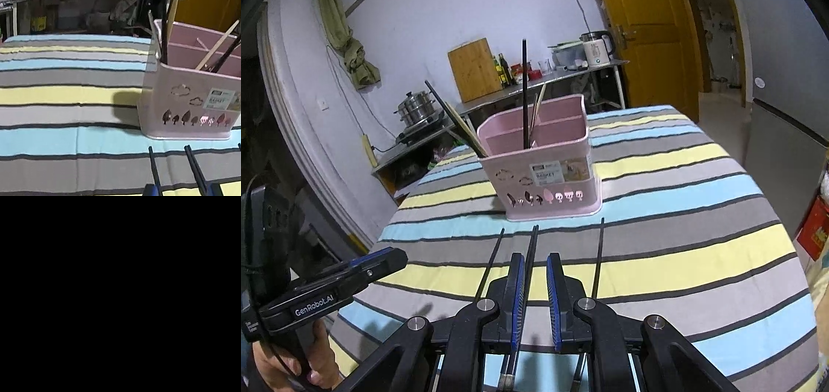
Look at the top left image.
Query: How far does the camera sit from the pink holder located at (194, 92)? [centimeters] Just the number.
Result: 26.0
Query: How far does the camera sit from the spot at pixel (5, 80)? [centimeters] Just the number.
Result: 38.1
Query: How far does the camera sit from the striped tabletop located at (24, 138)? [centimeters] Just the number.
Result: 27.5
